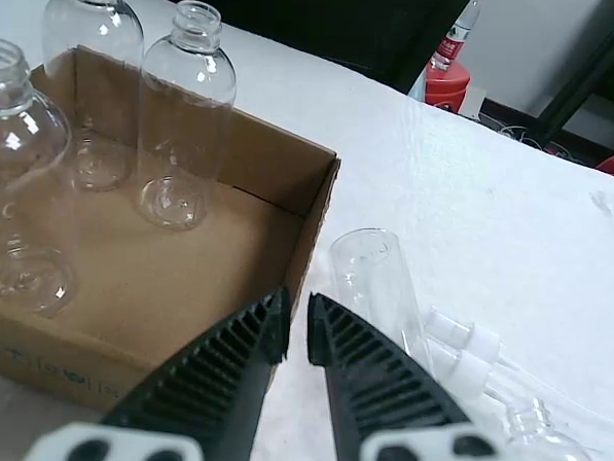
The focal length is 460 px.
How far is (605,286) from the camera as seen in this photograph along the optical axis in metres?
0.341

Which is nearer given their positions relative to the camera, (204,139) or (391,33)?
(204,139)

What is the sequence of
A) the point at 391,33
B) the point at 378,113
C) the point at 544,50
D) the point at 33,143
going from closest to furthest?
the point at 33,143 < the point at 378,113 < the point at 391,33 < the point at 544,50

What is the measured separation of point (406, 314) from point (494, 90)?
209.3cm

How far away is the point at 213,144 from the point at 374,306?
11.7cm

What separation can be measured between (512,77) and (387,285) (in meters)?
2.069

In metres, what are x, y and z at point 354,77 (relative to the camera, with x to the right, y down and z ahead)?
(0.044, -0.141, 0.428)

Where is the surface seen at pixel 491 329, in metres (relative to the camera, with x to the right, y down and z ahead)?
(0.112, 0.060, 0.279)

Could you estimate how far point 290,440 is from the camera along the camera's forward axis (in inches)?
7.93

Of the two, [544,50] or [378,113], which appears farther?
[544,50]

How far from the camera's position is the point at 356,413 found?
8.7 cm

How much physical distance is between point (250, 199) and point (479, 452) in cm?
22.2

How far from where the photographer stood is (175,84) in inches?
7.51

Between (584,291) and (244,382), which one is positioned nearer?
(244,382)

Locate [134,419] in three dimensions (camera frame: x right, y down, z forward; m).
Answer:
(-0.031, 0.034, 0.085)

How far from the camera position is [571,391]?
26.6 centimetres

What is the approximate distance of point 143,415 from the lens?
0.086 metres

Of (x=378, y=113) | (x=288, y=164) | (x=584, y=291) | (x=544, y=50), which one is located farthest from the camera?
(x=544, y=50)

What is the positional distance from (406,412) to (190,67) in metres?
0.157

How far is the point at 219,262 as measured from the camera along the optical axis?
0.243 meters

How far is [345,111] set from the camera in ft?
1.270

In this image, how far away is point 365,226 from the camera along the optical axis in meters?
0.305

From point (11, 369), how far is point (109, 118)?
119mm
